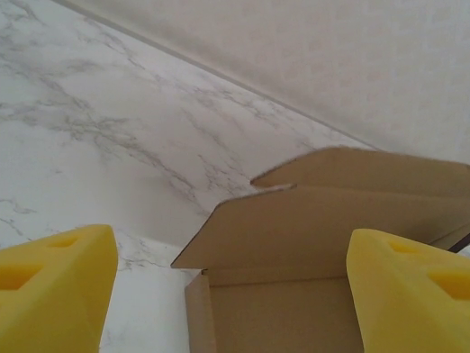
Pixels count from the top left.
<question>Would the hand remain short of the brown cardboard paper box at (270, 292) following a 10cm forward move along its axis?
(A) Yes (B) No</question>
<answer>A</answer>
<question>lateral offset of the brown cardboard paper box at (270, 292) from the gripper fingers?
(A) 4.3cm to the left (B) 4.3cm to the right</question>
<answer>B</answer>
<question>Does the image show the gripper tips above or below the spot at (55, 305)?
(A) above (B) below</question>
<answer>A</answer>
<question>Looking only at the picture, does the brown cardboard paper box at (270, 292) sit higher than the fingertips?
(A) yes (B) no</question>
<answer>B</answer>
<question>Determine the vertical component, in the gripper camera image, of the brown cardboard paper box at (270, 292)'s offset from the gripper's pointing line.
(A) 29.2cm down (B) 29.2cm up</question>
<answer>A</answer>
